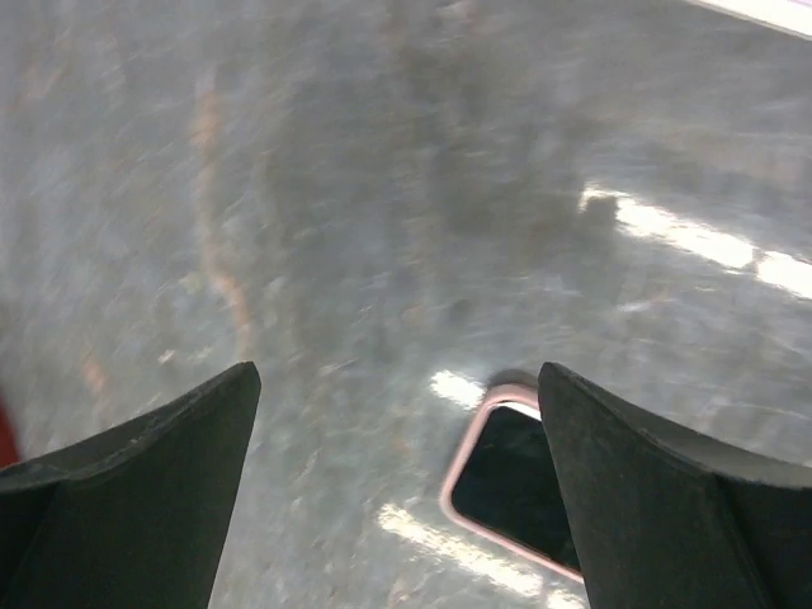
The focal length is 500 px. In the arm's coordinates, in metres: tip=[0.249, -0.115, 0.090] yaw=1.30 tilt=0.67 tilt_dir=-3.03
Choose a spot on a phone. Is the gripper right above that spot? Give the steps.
Phone: pixel (500, 494)
Going straight down, the gripper lands at: (449, 309)
Offset right in the picture: about 0.028 m
Offset up in the picture: about -0.085 m
Picture right, in the arm's axes = (cos(yaw), sin(yaw)) = (cos(1.30), sin(1.30)) = (0.267, 0.964)
Picture up, in the arm's axes = (-sin(yaw), cos(yaw)) = (-0.964, 0.267)
Move = offset right * picture right + offset up * picture up = 0.028 * (0.267, 0.964) + (-0.085) * (-0.964, 0.267) = (0.089, 0.004) m
Goal = tip + move = (0.249, -0.115) + (0.089, 0.004) = (0.338, -0.111) m
Distance to move = sqrt(0.089^2 + 0.004^2) = 0.089 m
Lined up (within 0.02 m)? 0.089 >= 0.02, so no
